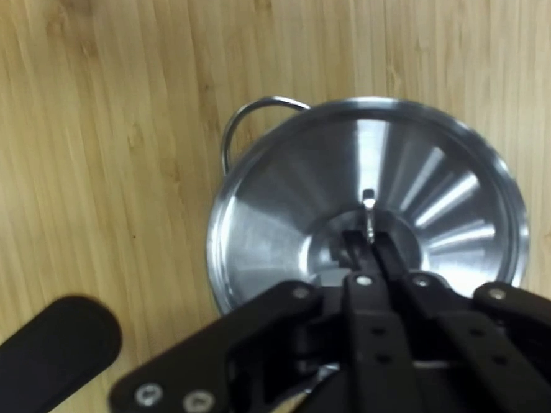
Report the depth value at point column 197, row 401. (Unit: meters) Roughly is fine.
0.09 m
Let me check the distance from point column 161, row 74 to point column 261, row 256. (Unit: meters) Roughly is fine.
0.11 m
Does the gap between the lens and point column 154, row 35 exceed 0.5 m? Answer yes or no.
no
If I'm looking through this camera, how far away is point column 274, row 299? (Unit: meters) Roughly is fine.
0.12 m
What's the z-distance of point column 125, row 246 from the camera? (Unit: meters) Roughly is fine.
0.26 m
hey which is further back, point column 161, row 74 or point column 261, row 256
point column 161, row 74
